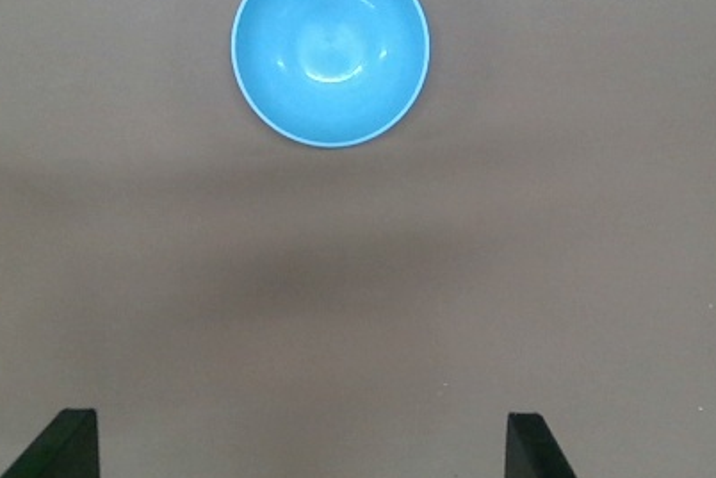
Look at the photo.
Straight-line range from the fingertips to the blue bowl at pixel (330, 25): 37.4 centimetres.
